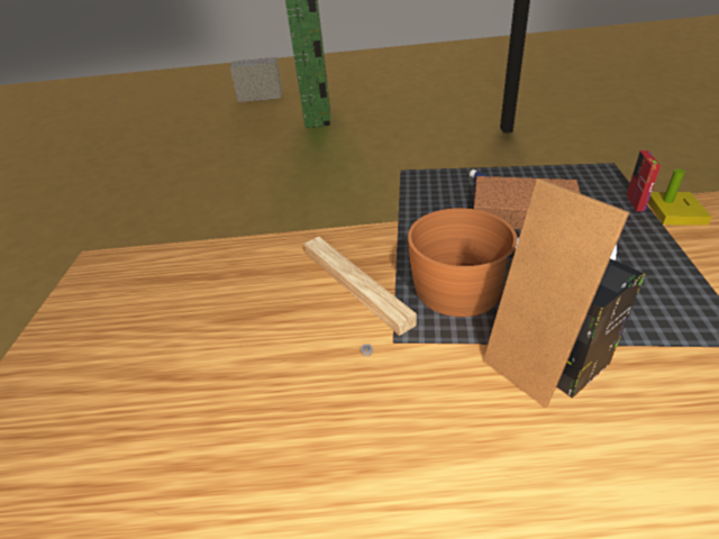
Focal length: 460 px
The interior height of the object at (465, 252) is 79 mm.
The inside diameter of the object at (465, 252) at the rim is 120 mm.
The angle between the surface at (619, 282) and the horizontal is 0°.
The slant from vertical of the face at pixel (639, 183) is 1°.
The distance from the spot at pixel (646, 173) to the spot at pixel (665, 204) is 60 mm.
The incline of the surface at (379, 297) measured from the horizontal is 1°.
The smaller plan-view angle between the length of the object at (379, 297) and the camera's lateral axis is 54°.
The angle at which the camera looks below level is 38°.
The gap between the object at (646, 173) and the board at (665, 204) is 13 mm.
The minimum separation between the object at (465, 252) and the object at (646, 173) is 271 mm.
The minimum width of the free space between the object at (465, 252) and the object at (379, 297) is 29 mm.
